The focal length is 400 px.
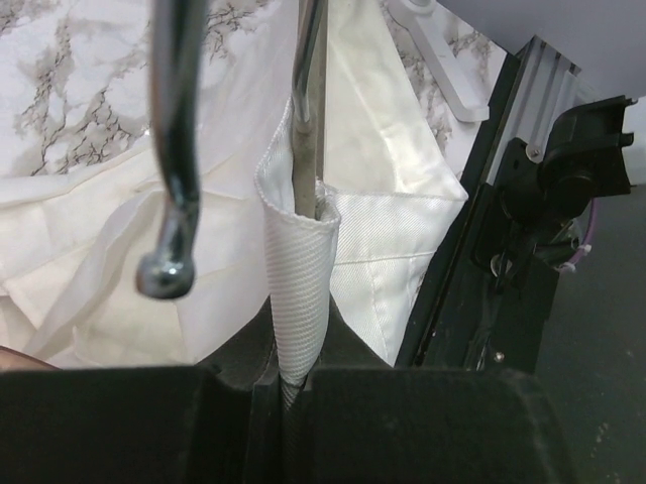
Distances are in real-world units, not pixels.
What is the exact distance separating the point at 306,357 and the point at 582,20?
27.33 inches

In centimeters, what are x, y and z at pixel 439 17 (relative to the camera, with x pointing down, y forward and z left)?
(-32.2, 55.0, -16.0)

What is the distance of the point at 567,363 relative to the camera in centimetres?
43.0

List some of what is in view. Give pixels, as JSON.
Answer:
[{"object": "metal hook", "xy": [172, 151]}]

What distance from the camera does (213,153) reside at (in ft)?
1.19

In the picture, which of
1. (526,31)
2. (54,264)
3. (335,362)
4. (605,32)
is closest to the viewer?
(335,362)

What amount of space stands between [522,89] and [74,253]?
0.59 metres

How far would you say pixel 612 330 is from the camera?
466 mm

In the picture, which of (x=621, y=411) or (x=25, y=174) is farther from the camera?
(x=621, y=411)

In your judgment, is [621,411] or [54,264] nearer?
[54,264]

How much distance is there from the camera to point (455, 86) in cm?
48.9

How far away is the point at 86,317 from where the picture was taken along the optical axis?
0.28 metres

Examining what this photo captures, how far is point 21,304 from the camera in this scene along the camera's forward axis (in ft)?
0.94

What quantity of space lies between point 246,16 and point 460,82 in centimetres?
26.9

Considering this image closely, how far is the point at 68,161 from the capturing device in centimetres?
33.0

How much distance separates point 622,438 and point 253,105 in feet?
1.72

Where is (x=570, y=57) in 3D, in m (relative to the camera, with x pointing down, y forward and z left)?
(-0.291, 0.601, -0.377)

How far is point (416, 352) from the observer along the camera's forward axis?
0.39m
